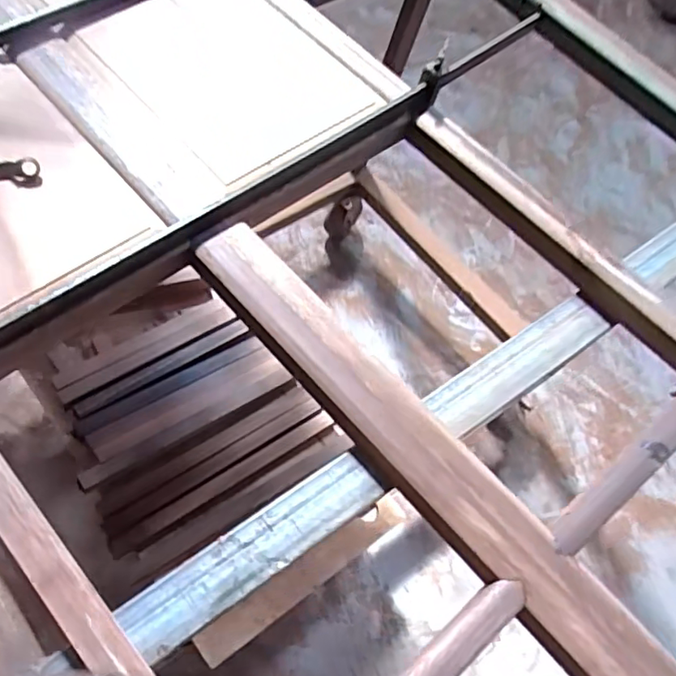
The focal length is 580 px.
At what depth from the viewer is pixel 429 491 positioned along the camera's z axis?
22.02 inches

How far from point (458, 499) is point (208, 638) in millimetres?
591

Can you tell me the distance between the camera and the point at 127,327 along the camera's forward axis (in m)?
1.155

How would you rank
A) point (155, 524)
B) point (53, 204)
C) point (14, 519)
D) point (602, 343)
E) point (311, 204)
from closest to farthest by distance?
1. point (14, 519)
2. point (53, 204)
3. point (155, 524)
4. point (311, 204)
5. point (602, 343)

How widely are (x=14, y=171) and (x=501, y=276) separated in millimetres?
1387

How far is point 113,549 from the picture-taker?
0.910 metres

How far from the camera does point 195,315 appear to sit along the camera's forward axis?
1.177m

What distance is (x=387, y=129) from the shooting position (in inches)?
30.96

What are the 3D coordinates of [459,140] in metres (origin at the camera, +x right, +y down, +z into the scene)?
(0.137, -0.232, 0.783)

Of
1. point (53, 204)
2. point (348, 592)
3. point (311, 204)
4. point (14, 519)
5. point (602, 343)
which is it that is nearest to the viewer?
point (14, 519)

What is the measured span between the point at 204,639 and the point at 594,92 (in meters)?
2.048

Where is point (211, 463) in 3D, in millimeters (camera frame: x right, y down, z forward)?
(-235, 233, 1028)

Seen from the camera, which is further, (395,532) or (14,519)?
(395,532)

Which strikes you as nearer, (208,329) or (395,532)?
(208,329)

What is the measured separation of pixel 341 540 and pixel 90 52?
855 mm

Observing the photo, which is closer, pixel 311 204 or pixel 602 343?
pixel 311 204

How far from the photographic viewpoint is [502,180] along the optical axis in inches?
30.58

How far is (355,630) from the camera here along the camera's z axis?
117.0cm

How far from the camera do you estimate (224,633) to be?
2.999 feet

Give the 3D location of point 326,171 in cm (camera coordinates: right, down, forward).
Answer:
(-2.1, -19.4, 73.7)

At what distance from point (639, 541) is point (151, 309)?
1179 mm

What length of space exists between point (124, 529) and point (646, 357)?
53.95 inches

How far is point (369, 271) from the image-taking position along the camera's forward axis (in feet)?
5.428
